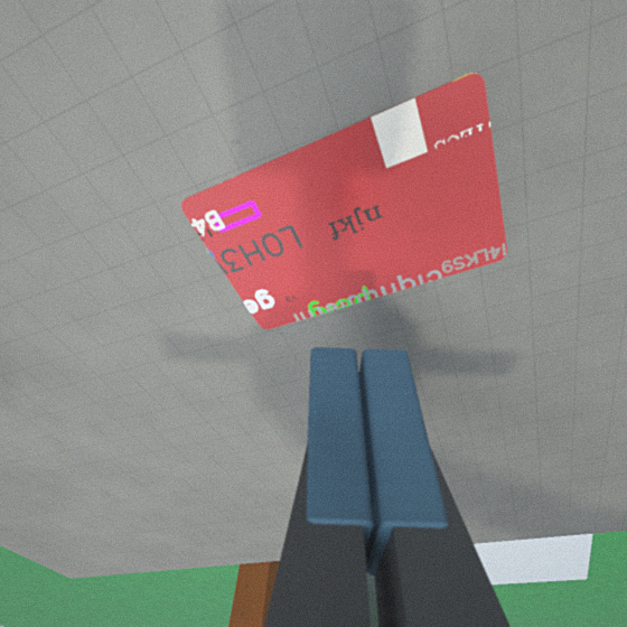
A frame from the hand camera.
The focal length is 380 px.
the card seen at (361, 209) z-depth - 11.1 centimeters
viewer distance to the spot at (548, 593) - 217.0 centimeters
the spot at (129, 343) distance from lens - 15.2 centimeters
